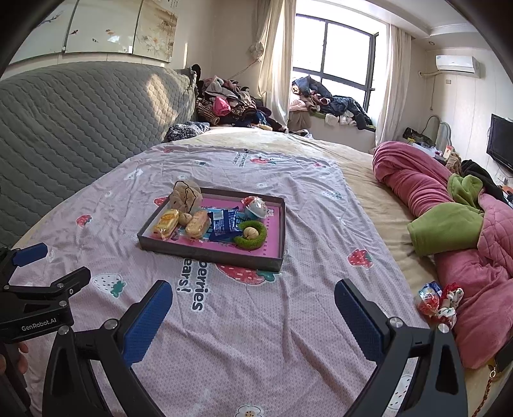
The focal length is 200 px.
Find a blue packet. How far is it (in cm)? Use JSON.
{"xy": [225, 227], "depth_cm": 40.2}
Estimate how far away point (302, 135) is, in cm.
219.1
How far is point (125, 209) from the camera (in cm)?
46.9
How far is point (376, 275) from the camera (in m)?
0.350
